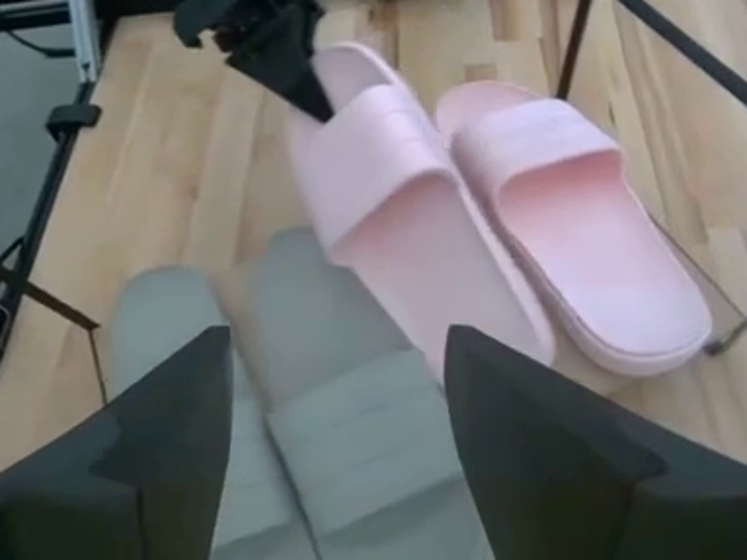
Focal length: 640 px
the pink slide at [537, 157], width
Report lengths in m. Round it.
About 0.09 m.
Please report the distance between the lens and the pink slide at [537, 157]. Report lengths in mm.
The depth is 422 mm.
